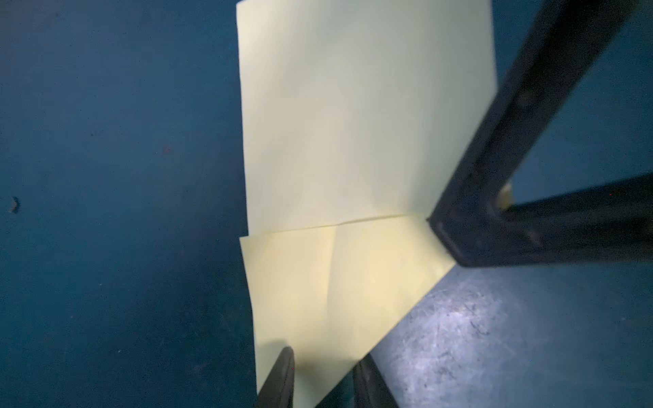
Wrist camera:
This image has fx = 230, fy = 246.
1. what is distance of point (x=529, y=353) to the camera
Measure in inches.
3.9 in
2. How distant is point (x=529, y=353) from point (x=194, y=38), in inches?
9.5 in
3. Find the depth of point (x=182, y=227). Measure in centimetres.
12.7 cm
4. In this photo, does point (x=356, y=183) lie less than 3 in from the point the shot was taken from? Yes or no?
No
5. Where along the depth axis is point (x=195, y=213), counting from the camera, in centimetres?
12.7 cm
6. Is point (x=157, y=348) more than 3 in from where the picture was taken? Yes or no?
Yes
